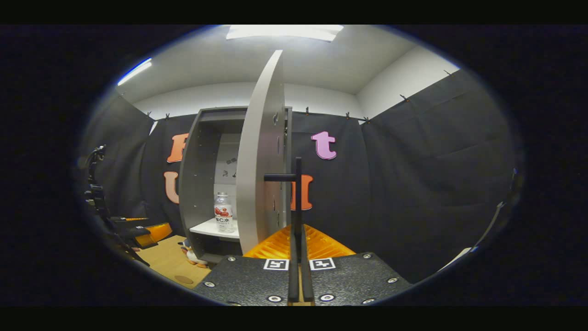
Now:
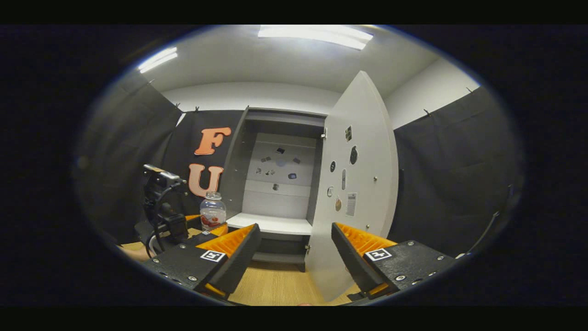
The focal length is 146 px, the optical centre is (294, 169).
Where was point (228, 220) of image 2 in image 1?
[195, 228]
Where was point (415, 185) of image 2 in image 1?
[398, 174]
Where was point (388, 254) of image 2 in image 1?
on the gripper
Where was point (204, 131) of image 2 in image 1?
[174, 138]
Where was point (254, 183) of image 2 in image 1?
[222, 187]
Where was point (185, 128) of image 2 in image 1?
[157, 136]
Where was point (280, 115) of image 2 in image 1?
[236, 113]
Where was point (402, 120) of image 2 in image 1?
[379, 108]
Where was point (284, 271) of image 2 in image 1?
hidden
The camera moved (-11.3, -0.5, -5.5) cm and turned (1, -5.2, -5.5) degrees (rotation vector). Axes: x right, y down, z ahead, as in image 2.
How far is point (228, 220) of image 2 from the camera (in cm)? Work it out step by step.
Same point in image 1: (195, 228)
Lens distortion: too large to triangulate
Depth by eye ≈ 56.7 cm
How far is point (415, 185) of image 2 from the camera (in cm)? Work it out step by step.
Same point in image 1: (398, 174)
Lens distortion: too large to triangulate
Depth by eye ≈ 80.5 cm
